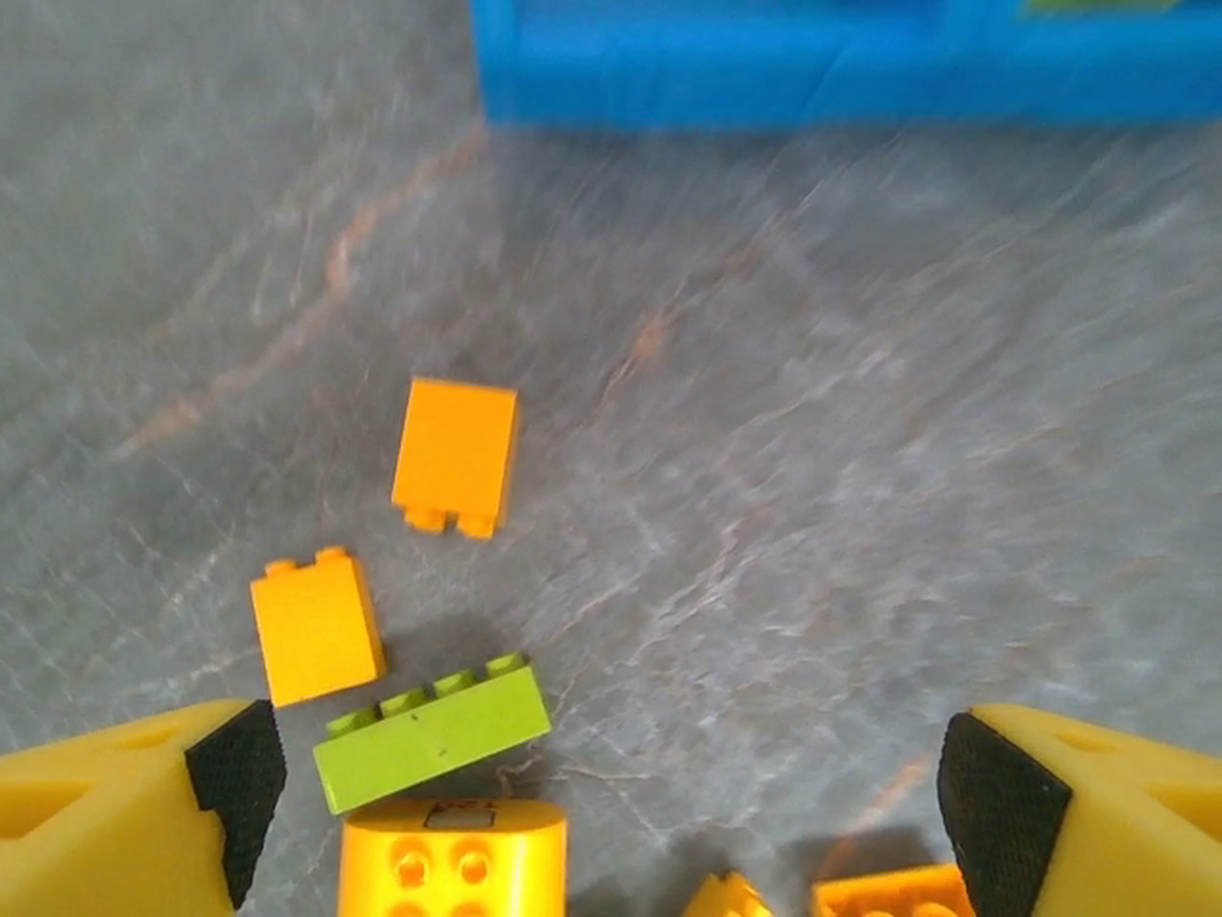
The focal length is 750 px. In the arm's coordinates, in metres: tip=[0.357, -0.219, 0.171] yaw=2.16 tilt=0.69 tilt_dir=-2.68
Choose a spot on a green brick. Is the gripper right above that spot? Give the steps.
Green brick: pixel (432, 732)
Spot straight below the gripper: (568, 679)
Error right in the picture ~ -0.038 m
Error up in the picture ~ -0.012 m
Picture right, in the arm's axes = (cos(yaw), sin(yaw)) = (cos(2.16), sin(2.16)) = (-0.556, 0.831)
Picture up, in the arm's axes = (-sin(yaw), cos(yaw)) = (-0.831, -0.556)
Move = error right * picture right + error up * picture up = -0.038 * (-0.556, 0.831) + (-0.012) * (-0.831, -0.556) = (0.031, -0.025) m
New position = tip + move = (0.357, -0.219) + (0.031, -0.025) = (0.388, -0.244) m
Length of the move = sqrt(0.031**2 + (-0.025)**2) = 0.040 m
Lined up (within 0.02 m)? 0.040 >= 0.02, so no
